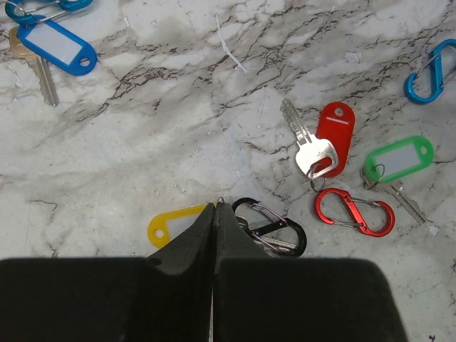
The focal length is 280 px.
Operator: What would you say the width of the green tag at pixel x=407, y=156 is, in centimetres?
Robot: 2.2 cm.
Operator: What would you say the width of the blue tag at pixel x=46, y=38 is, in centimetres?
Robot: 2.2 cm.
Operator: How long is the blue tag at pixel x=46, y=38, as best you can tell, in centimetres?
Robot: 4.6 cm.
